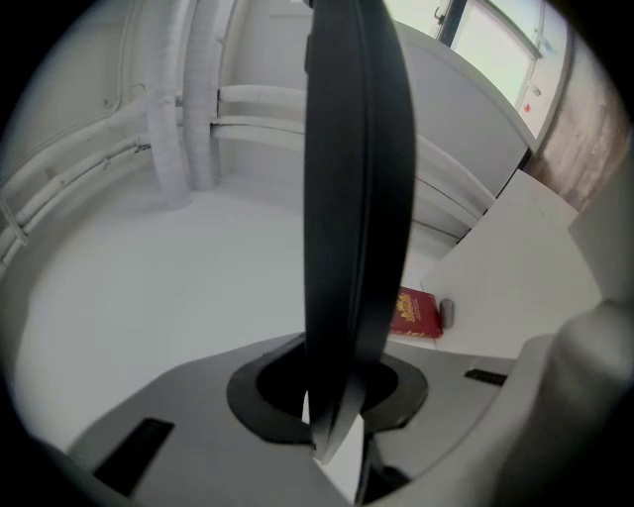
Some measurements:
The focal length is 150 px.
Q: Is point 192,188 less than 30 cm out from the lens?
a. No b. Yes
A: a
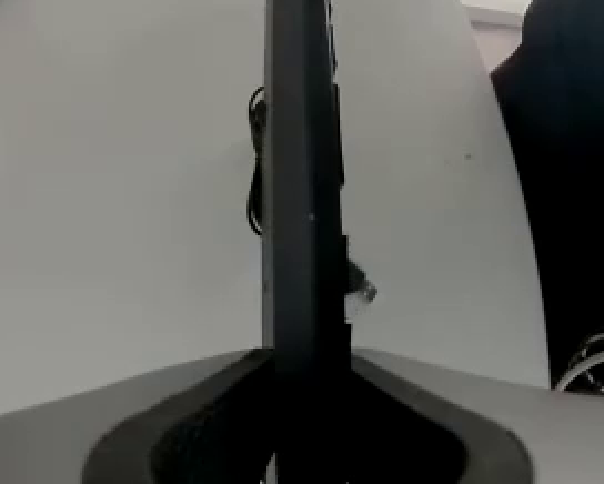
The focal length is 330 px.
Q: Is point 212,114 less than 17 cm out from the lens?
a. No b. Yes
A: a
